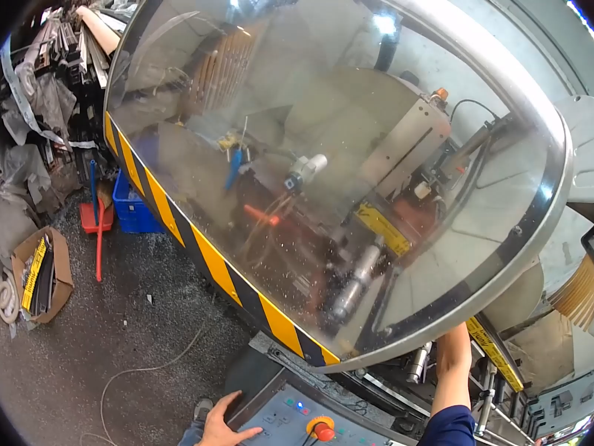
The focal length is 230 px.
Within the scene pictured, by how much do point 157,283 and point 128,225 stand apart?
0.474 metres

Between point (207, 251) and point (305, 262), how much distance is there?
34.4 centimetres

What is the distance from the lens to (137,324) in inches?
41.61

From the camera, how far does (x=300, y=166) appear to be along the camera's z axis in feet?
1.576

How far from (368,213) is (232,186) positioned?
0.434 metres

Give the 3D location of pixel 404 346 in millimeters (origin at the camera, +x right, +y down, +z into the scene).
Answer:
(128, 146, 221)

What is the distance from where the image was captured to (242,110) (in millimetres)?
855

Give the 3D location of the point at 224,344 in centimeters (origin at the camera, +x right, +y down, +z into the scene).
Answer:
(-46.9, 77.0, 126.0)

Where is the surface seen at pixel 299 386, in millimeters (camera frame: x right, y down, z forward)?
(4, 343, 390)

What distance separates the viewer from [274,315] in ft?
1.030

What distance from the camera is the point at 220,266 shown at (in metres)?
0.333

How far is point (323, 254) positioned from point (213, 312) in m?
1.082

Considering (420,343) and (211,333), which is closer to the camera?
(420,343)

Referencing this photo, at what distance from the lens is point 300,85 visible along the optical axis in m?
0.715

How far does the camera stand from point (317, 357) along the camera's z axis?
317 millimetres

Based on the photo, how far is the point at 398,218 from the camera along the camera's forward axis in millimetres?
665

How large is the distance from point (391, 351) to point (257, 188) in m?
0.514

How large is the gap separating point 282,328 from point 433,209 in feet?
1.817

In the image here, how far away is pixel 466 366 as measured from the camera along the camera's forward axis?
26.9cm
